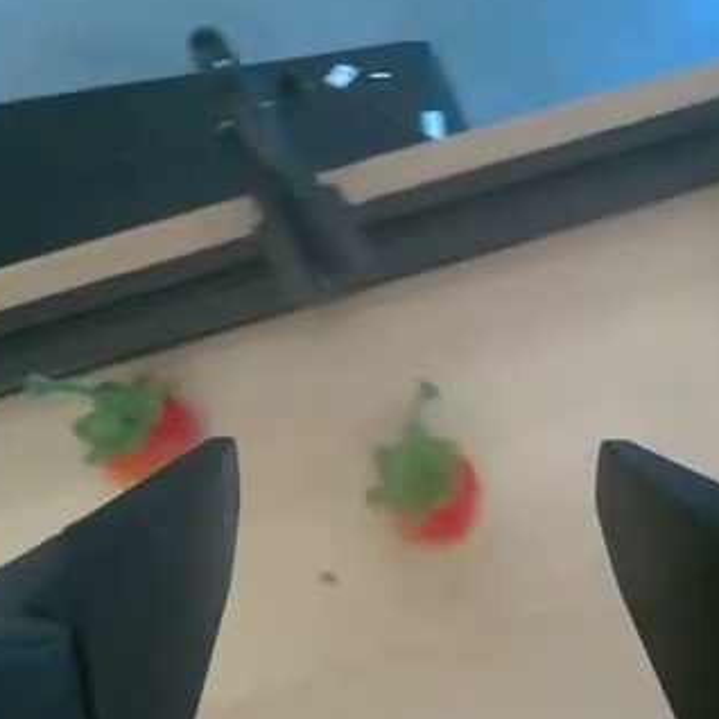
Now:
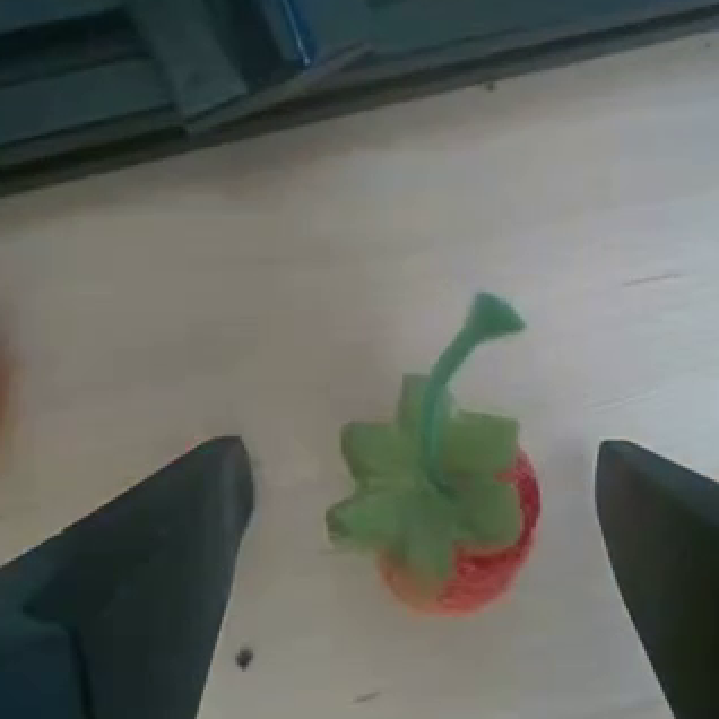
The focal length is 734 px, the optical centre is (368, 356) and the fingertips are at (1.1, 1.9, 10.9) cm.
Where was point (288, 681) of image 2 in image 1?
[357, 593]
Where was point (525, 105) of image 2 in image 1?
[470, 278]
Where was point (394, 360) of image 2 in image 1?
[398, 413]
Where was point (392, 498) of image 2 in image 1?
[395, 478]
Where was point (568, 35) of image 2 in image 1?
[489, 246]
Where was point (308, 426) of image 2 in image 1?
[356, 448]
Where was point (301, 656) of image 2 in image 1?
[363, 578]
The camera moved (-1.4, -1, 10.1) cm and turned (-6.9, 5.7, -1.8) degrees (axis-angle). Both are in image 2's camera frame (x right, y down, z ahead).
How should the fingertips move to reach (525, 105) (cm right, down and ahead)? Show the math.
Same point in image 1: (470, 278)
Lens distortion: small
With the camera's turn undone = (470, 278) rotated by (6.9, -5.7, 1.8) degrees = (401, 190)
Parallax in x = 401 - 525 = -124 px
Pixels from centre = 401 - 368 = 33 px
Depth = (focal length × move right - pixels from centre × move ahead) / parallax = (734 × (-1.4) - 33 × 10.1) / (-124) = (-1027.6 - 333.3) / (-124) = -1360.9 / (-124) = 11.0 cm
Right of the camera = (x - centre x) × depth / focal length = (525 - 368) × 11.0 / 734 = 2.4 cm
Down from the camera = (y - centre y) × depth / focal length = (105 - 356) × 11.0 / 734 = -3.8 cm
Offset = (right, down, depth) - fingertips = (2.4, -3.8, 11.0) - (1.1, 1.9, 10.9) = (1.3, -5.7, 0.1) cm
Would the fingertips close on that exact spot? no
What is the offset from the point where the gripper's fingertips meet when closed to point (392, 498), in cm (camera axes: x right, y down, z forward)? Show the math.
Same point in image 1: (395, 478)
Lens distortion: small
With the camera's turn undone = (395, 478) rotated by (6.9, -5.7, 1.8) degrees = (320, 388)
Parallax in y = 388 - 498 = -110 px
Pixels from centre = 388 - 356 = 32 px
Depth = (focal length × move down - pixels from centre × move ahead) / parallax = (734 × (-1) - 32 × 10.1) / (-110) = (-734 - 323.2) / (-110) = -1057.2 / (-110) = 9.6 cm
Right of the camera = (x - centre x) × depth / focal length = (392 - 368) × 9.6 / 734 = 0.3 cm
Down from the camera = (y - centre y) × depth / focal length = (498 - 356) × 9.6 / 734 = 1.9 cm
Offset = (right, down, depth) - fingertips = (0.3, 1.9, 9.6) - (1.1, 1.9, 10.9) = (-0.8, 0.0, -1.3) cm
Would the fingertips close on that exact spot? yes
